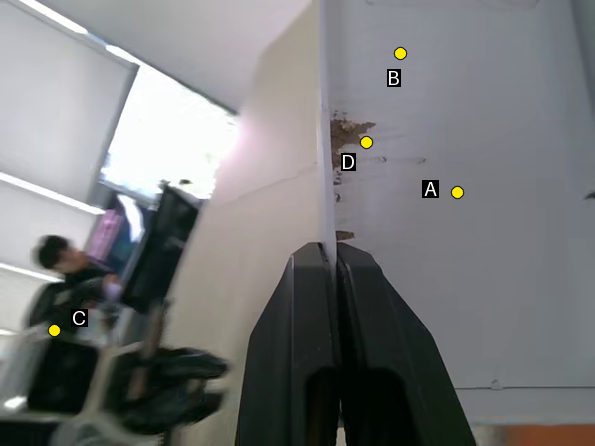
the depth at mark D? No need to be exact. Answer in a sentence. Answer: The distance from the camera to mark D is 123 mm.
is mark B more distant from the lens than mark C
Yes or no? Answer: No
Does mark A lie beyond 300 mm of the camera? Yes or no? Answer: No
